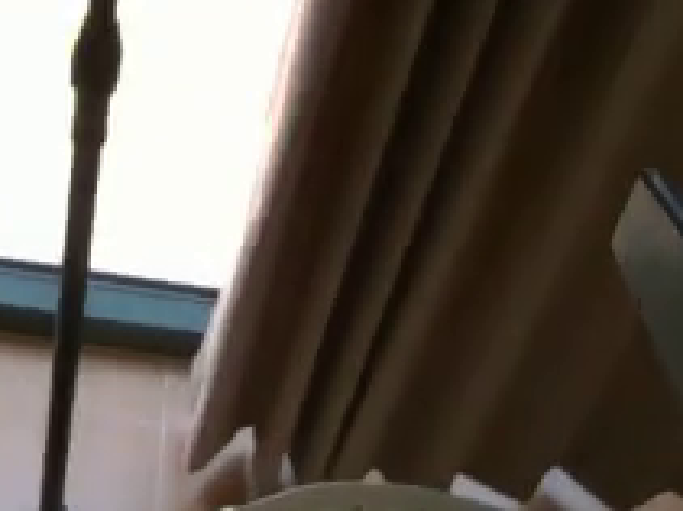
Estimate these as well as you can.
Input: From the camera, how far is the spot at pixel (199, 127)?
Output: 1.45 m
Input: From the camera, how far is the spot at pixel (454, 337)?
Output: 1.31 m
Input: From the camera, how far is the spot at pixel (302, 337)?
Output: 1.27 m
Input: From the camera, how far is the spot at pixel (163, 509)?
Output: 1.23 m
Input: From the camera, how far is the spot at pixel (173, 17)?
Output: 1.32 m
